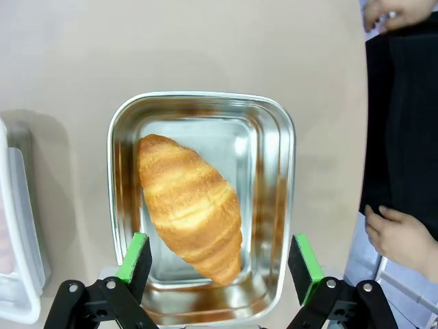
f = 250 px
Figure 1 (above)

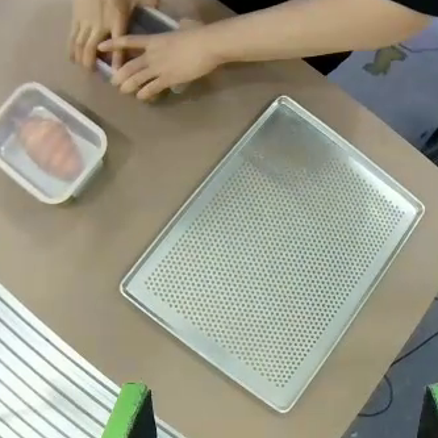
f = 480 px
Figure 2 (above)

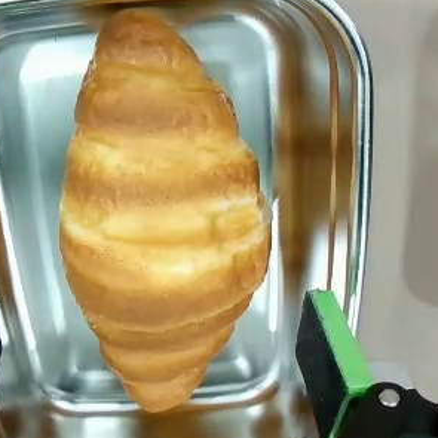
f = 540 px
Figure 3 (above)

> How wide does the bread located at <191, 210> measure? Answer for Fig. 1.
Roughly 2.6 in
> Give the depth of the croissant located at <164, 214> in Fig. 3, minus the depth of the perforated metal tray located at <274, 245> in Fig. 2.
-22.4 in
